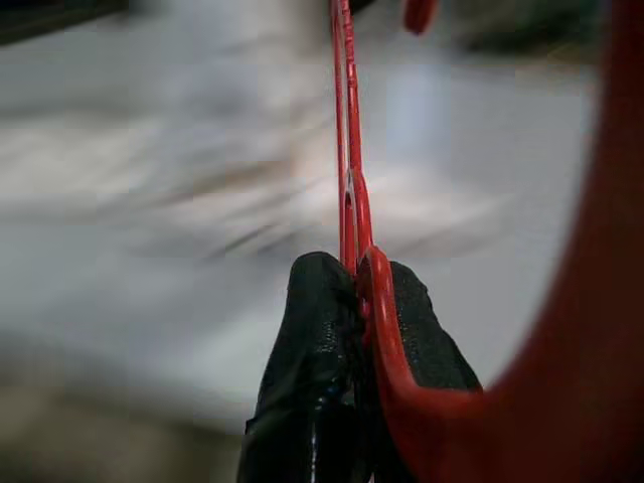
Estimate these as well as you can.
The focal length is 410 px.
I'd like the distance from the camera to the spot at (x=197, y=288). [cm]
25.3 cm.

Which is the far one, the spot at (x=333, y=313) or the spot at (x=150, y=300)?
The spot at (x=150, y=300).

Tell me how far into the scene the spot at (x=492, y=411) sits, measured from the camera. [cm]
6.3 cm.

